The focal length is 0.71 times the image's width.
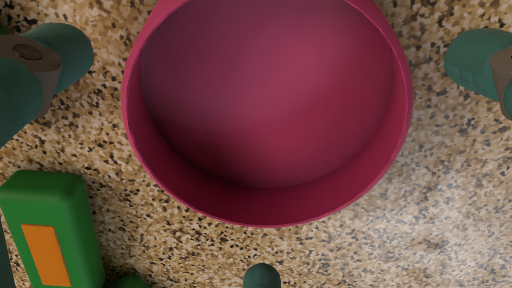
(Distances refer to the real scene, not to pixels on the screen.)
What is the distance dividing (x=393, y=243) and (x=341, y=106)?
0.149 meters

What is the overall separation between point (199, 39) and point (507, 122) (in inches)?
8.60

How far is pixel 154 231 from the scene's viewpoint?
1.060 ft

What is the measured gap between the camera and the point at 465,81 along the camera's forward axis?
0.130 m

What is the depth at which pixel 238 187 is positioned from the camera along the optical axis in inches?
11.17

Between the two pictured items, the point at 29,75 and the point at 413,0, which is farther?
the point at 413,0

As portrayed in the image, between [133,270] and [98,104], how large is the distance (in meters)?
0.176

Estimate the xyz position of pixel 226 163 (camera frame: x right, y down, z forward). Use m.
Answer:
(-0.022, 0.015, 0.278)

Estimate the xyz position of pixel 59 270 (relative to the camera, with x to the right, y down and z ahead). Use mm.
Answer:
(-161, 104, 301)

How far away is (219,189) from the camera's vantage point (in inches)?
10.74

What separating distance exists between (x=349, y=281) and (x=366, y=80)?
208mm

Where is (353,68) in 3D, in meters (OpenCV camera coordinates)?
(0.062, -0.048, 0.235)

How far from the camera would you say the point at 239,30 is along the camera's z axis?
0.224 m

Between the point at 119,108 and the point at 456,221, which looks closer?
the point at 119,108

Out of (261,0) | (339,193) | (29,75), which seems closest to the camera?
(29,75)

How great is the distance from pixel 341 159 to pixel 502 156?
0.119m

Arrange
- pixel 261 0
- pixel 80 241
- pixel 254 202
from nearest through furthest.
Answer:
pixel 261 0 < pixel 254 202 < pixel 80 241

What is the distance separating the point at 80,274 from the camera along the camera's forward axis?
307 millimetres

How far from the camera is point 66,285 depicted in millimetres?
312

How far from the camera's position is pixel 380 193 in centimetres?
29.4

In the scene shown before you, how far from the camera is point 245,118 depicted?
0.841ft

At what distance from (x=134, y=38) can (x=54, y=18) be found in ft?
0.160

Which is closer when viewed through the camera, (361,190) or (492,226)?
(361,190)
